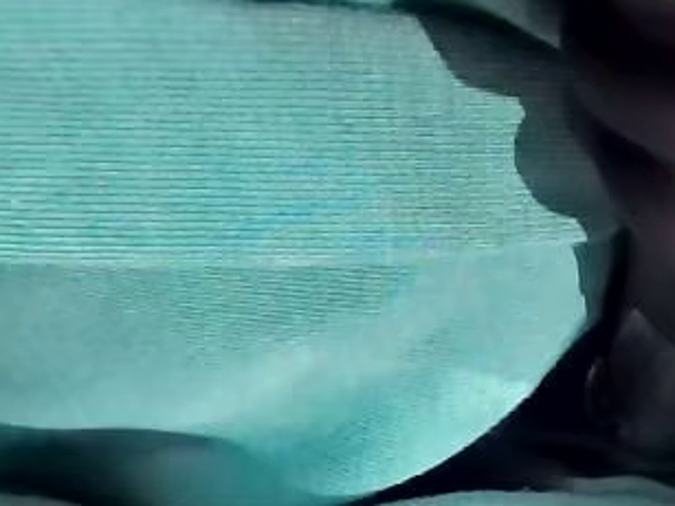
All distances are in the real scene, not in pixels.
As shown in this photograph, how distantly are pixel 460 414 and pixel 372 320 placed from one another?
0.016m

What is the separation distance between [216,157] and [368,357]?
29 millimetres

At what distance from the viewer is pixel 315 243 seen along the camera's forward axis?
0.067 metres

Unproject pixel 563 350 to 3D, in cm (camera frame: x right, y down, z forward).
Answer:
(2.9, 1.3, 8.2)

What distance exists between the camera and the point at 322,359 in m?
0.077

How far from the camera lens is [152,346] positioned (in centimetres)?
7.7

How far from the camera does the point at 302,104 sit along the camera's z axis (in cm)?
6.3

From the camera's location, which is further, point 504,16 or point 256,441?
point 256,441

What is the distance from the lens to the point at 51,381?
0.080 meters

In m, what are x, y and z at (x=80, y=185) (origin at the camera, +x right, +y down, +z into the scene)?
(-0.023, -0.006, 0.067)

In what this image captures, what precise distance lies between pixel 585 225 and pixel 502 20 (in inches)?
0.90

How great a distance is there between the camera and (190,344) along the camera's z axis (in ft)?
0.250

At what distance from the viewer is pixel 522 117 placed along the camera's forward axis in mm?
64

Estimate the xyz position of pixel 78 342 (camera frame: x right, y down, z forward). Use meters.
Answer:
(-0.028, 0.010, 0.078)

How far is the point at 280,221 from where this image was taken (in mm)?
67

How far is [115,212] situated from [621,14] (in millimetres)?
49

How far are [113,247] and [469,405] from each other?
4.3 centimetres

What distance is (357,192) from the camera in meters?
0.065
